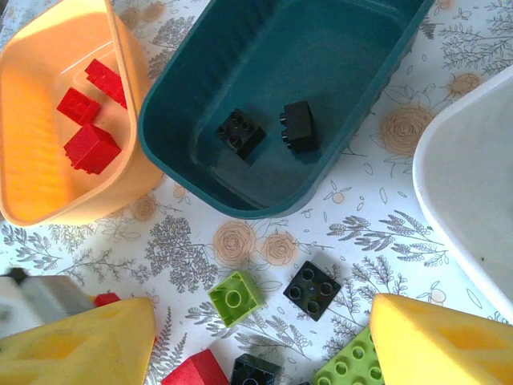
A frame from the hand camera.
To get the orange container at (45, 59) centred in the shot as soon as possible, should the camera turn right or left?
1) left
2) right
1) left
Placing a thin print of this photo face up on a lightbox and looking down, which side would the orange container at (45, 59) appear on: right or left?
1) right
2) left
2) left
